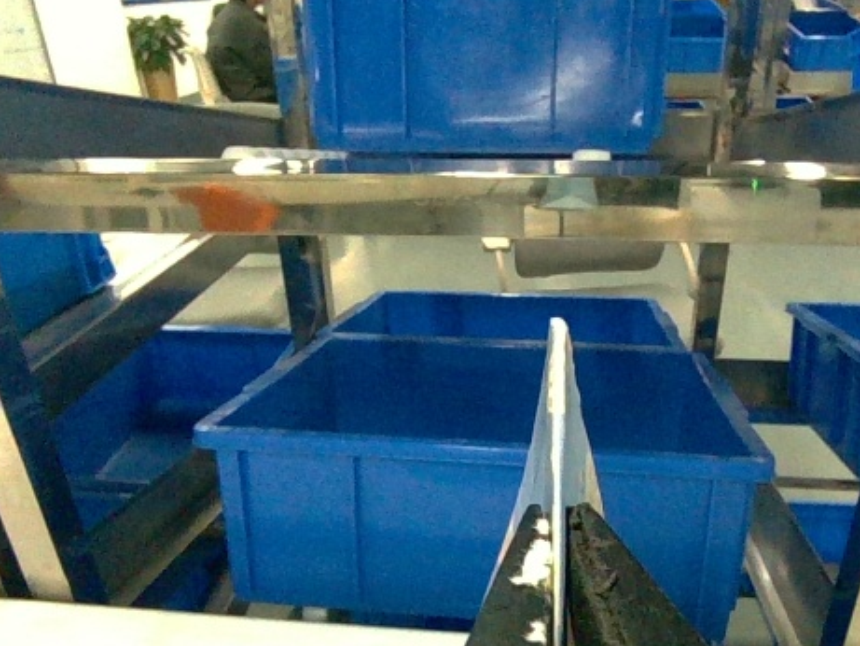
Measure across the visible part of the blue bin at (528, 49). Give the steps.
Real span ≈ 32.0 cm
Endpoints: (306, 49), (665, 49)
Apparent span = 665 − 306 = 359 px
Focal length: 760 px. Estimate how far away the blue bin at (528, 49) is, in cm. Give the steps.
Distance = focal length × real span / apparent span = 760 × 32.0 / 359 = 67.7 cm
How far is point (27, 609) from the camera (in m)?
0.592
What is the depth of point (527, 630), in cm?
7.3
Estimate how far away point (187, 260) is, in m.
0.898
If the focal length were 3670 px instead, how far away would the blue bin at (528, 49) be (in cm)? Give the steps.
Distance = focal length × real span / apparent span = 3670 × 32.0 / 359 = 327.1 cm
